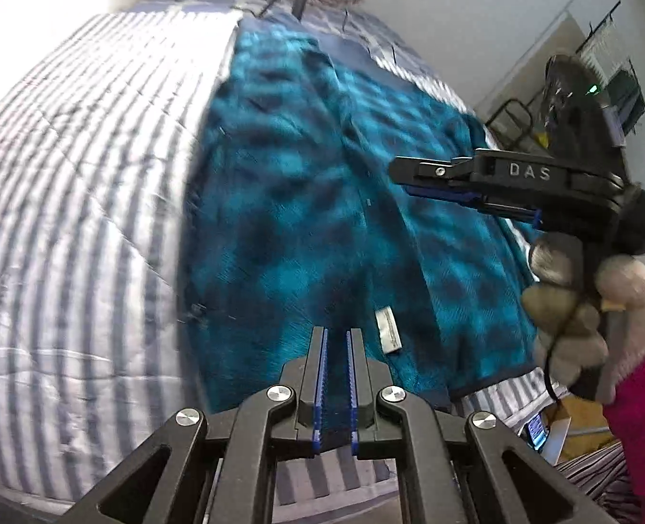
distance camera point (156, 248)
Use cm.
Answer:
16.6 cm
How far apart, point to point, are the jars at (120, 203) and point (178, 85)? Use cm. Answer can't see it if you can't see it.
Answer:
can't see it
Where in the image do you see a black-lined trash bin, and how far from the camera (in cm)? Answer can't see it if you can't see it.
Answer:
can't see it
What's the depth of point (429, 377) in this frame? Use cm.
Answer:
18.5 cm
